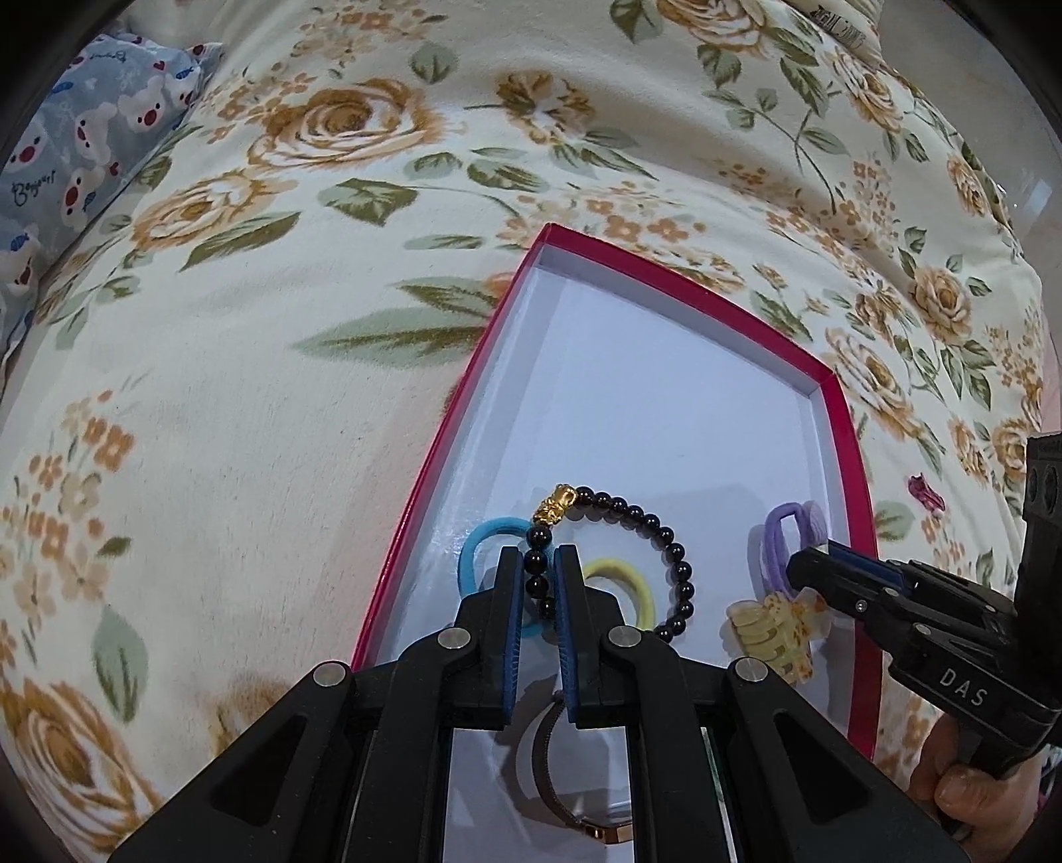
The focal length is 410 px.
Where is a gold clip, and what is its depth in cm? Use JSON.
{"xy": [551, 510], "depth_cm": 13.7}
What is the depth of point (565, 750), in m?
0.107
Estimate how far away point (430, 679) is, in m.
0.067
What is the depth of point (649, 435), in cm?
17.8
